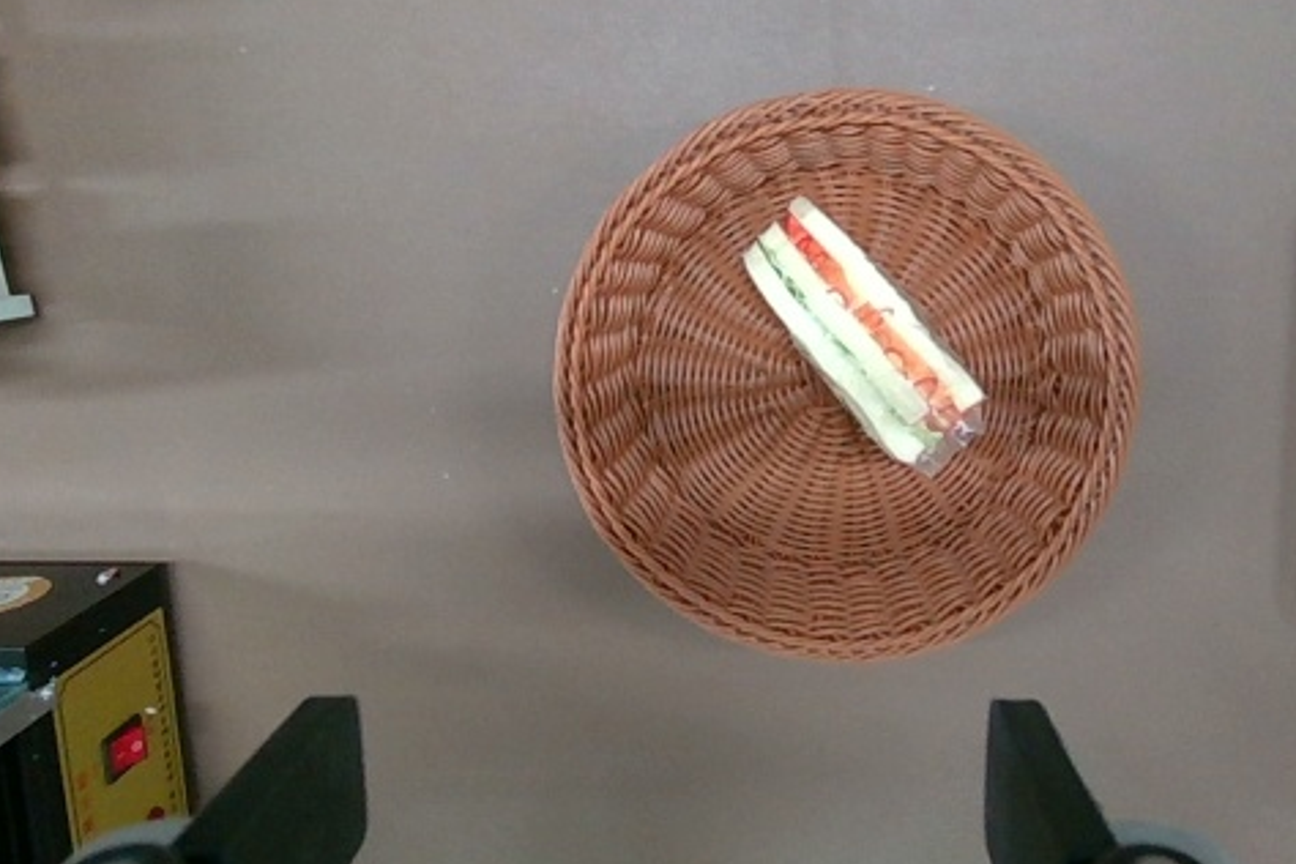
### Of the two, the red button and the sandwich, which one is farther back?
The red button.

### Check whether the round reddish-brown wicker basket measures more than 10 centimeters from side to side. Write 1 for yes and 0 for no.
1

### Does the sandwich stretch wider than 10 centimeters? Write 1 for yes and 0 for no.
0

### How far is the round reddish-brown wicker basket from me, looking through this camera in centimeters?
Roughly 58.9 centimeters.

